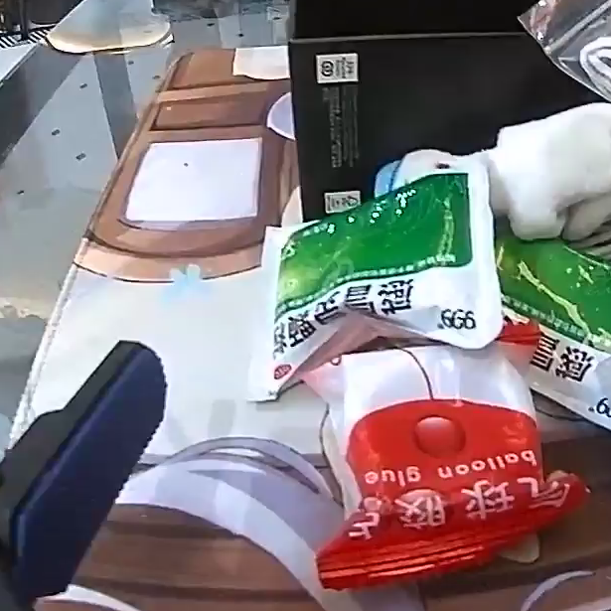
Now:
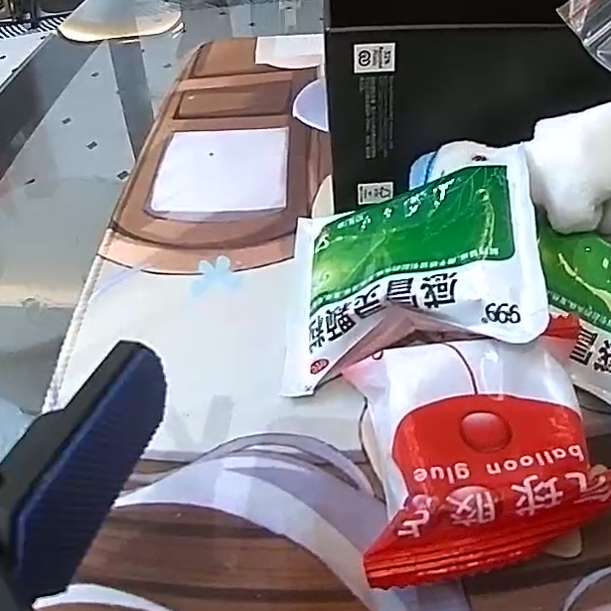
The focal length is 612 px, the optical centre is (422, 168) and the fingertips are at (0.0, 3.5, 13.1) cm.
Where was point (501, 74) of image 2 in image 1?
[466, 82]
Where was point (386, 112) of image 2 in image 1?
[351, 122]
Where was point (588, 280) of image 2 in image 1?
[550, 287]
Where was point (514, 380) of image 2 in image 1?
[470, 385]
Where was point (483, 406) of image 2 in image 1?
[437, 410]
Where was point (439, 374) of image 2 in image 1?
[395, 379]
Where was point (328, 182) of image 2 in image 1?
[297, 191]
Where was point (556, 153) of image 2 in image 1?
[518, 160]
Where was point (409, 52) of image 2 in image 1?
[373, 62]
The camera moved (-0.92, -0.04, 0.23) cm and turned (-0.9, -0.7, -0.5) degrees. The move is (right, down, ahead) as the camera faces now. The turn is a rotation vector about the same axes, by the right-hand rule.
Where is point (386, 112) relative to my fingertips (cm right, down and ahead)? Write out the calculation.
Same point in image 1: (351, 122)
Lens distortion: small
Without the rotation = (351, 122) rotated by (0.9, 0.7, 0.5) degrees = (359, 112)
Parallax in x = 359 - 386 = -27 px
Pixels from centre = 359 - 422 = -63 px
Depth = (focal length * move right - pixels from centre * move ahead) / parallax = (612 * (-0.92) - (-63) * 0.23) / (-27) = (-563.04 - (-14.49)) / (-27) = -548.55 / (-27) = 20.3 cm
Right of the camera = (x - centre x) * depth / focal length = (386 - 422) * 20.3 / 612 = -1.2 cm
Down from the camera = (y - centre y) * depth / focal length = (112 - 168) * 20.3 / 612 = -1.9 cm
Offset = (right, down, depth) - fingertips = (-1.2, -1.9, 20.3) - (0.0, 3.5, 13.1) = (-1.2, -5.4, 7.2) cm
Between the fingers? no
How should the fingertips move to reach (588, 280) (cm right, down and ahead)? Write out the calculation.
Same point in image 1: (550, 287)
Lens distortion: too large to triangulate
Estimated depth ~ 17.7 cm
Right of the camera ~ 5.0 cm
Down from the camera ~ 3.4 cm
Offset = (right, down, depth) - fingertips = (5.0, 3.4, 17.7) - (0.0, 3.5, 13.1) = (5.0, -0.1, 4.6) cm
Between the fingers? no
